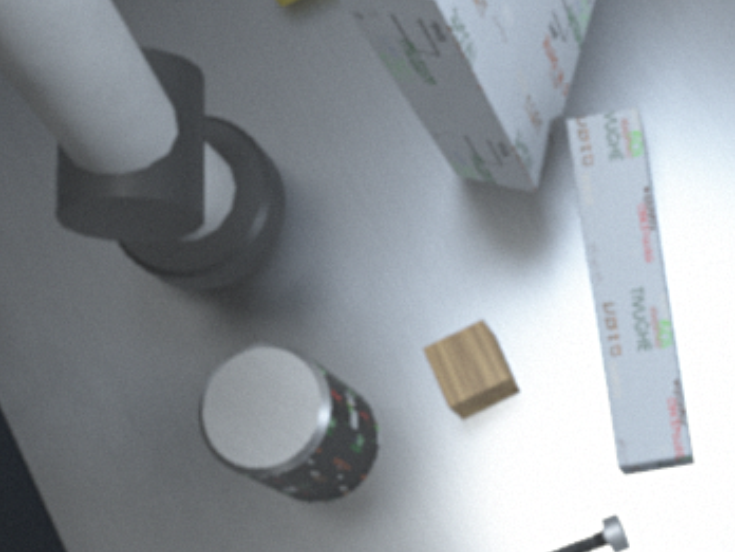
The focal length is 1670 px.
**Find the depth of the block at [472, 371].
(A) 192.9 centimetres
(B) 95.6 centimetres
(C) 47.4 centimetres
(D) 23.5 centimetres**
B

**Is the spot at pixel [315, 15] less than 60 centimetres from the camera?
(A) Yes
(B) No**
B

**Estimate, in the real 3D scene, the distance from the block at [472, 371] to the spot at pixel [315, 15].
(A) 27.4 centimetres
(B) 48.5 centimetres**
A

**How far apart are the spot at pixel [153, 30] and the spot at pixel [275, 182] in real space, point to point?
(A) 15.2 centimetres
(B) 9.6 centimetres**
A

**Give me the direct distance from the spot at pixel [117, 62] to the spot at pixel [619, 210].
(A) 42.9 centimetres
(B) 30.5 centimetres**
B

